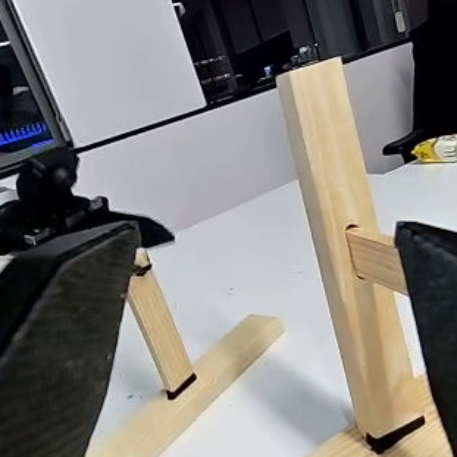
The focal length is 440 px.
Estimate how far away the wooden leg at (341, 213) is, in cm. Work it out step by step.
Real size ≈ 21.3 cm
Opposite edges: (307, 68), (395, 437)
Size in pixels = √((395 − 307)² + (437 − 68)²) = 379 px
Depth = focal length × real size / size in pixels = 440 × 21.3 / 379 = 24.7 cm
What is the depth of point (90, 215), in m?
0.36
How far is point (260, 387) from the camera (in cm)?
36.5
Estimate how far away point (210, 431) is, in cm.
33.6
